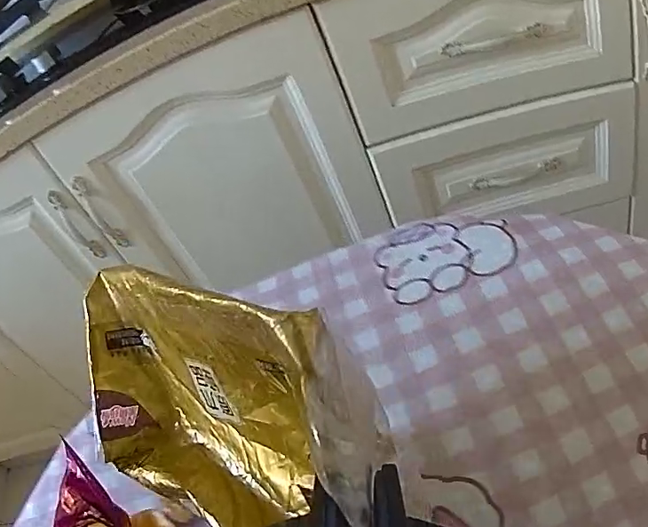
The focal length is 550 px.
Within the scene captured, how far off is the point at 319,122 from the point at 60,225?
41.3 centimetres

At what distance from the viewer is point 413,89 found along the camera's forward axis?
0.68 m

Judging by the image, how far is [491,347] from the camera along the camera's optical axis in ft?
0.86

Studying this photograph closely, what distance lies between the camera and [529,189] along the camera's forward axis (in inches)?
31.57

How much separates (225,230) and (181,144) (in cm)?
16.2

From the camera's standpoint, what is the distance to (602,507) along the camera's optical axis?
189 millimetres

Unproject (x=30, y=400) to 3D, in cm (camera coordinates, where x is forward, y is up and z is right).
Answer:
(106.3, -28.1, -65.7)

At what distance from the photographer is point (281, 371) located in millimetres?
131

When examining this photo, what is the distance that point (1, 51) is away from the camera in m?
0.68

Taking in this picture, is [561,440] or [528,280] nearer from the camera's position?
[561,440]

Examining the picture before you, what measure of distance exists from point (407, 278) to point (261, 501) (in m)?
0.19

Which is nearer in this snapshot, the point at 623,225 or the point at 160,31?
the point at 160,31

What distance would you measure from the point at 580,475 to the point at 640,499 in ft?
0.10

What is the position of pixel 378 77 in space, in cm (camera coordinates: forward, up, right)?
(66.2, 23.6, 6.6)

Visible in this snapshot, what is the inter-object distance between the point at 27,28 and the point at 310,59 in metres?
0.45

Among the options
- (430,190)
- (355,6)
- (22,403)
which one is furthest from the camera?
(22,403)

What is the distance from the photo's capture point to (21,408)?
1.08m

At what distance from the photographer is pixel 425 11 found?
0.60 m

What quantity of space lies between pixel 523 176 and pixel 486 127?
0.11 meters

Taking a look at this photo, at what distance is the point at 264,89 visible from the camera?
0.66 meters

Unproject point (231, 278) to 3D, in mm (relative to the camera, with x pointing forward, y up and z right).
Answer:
(883, -23, -151)

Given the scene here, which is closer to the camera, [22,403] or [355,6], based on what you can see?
[355,6]

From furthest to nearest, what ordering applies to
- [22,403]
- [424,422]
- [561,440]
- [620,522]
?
[22,403] → [424,422] → [561,440] → [620,522]
